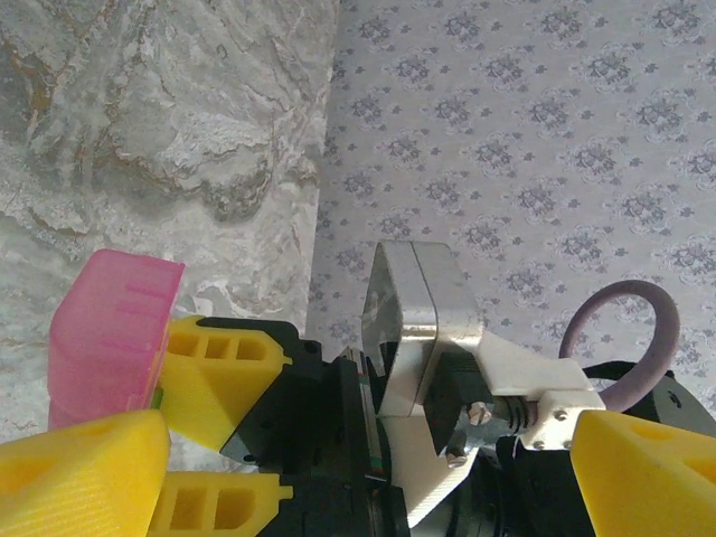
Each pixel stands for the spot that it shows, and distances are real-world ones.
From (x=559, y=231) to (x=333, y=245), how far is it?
1.083 ft

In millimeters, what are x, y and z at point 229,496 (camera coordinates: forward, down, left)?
(120, 62, 37)

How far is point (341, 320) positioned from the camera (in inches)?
27.62

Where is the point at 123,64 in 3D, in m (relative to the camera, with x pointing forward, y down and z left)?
(0.301, -0.142, 0.166)

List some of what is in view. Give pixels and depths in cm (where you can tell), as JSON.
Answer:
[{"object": "patterned wall", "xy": [537, 112], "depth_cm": 58.9}, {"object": "purple cable", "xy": [627, 324]}]

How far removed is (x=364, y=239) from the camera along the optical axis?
0.68 meters

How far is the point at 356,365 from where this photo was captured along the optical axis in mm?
172

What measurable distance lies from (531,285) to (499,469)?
1.541 feet

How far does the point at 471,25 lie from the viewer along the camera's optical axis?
1.989ft

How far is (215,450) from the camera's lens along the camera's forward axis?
18.1cm

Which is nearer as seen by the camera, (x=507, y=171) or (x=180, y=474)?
(x=180, y=474)

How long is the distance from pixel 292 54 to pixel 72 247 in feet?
1.11

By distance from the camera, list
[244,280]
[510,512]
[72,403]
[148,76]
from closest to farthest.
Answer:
[72,403] < [510,512] < [148,76] < [244,280]

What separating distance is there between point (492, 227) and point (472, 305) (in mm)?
533

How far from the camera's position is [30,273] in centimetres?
26.1

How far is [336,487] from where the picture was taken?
127 millimetres

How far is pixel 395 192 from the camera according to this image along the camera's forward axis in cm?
65.9

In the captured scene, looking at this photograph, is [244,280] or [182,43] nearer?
[182,43]
